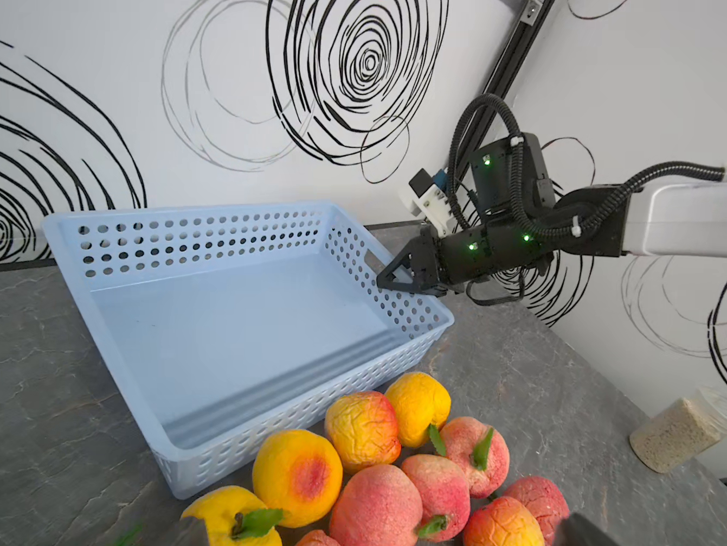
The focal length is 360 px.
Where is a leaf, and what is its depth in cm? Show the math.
Pixel: (254, 525)
Opposite edges: (234, 526), (280, 520)
Apparent size = √((280 - 234)² + (526 - 520)²) = 46 px
True size ≈ 3.0 cm
Distance from the camera = focal length × true size / apparent size = 360 × 3.0 / 46 = 23.5 cm
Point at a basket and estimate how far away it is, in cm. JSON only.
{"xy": [239, 317], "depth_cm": 42.6}
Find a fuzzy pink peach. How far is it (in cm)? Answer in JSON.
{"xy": [377, 512], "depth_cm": 27.3}
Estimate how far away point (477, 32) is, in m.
0.64
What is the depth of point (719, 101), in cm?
53.2
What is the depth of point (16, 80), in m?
0.32
